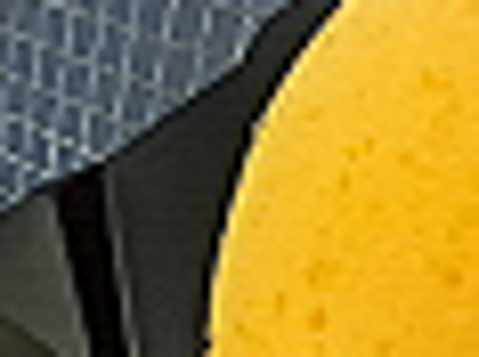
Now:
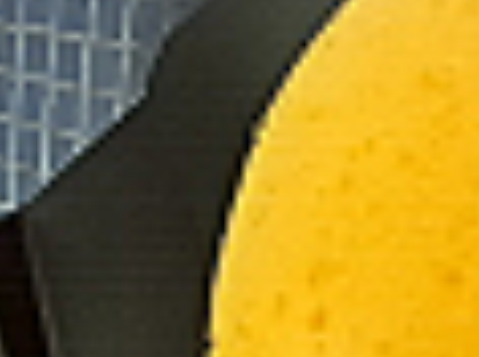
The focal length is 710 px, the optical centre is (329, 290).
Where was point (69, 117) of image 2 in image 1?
[149, 68]
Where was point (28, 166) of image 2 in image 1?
[101, 109]
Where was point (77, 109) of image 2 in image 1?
[154, 60]
